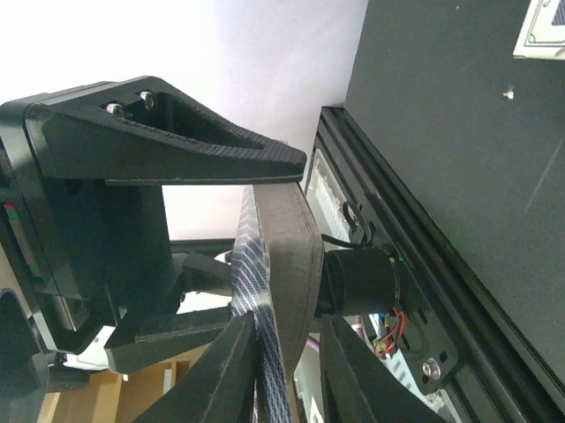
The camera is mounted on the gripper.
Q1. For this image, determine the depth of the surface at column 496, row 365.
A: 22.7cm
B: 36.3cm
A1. A: 22.7cm

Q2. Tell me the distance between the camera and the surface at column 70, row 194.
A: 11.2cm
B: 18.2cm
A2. A: 11.2cm

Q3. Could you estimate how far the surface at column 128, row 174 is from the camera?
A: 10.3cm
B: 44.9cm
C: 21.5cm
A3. A: 10.3cm

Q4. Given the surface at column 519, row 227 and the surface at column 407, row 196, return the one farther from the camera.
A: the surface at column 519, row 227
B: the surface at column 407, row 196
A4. B: the surface at column 407, row 196

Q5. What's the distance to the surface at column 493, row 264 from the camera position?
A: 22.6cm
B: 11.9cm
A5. A: 22.6cm

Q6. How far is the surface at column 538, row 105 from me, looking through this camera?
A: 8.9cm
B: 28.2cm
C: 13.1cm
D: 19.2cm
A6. D: 19.2cm

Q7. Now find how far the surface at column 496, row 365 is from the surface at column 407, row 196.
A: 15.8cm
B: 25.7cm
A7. A: 15.8cm

